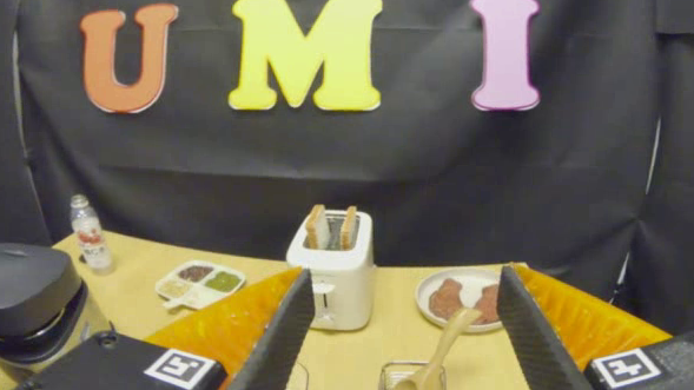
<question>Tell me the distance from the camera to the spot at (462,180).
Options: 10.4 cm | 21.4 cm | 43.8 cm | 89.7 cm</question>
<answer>89.7 cm</answer>
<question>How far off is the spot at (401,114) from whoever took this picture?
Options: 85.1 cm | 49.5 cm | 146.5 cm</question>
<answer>85.1 cm</answer>
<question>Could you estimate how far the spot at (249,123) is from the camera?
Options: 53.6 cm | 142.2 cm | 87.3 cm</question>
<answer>87.3 cm</answer>
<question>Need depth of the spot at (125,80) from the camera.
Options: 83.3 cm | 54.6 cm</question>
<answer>83.3 cm</answer>
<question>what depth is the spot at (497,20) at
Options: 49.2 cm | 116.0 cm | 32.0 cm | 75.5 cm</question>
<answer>75.5 cm</answer>
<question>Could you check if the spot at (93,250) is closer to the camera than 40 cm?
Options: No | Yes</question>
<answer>No</answer>
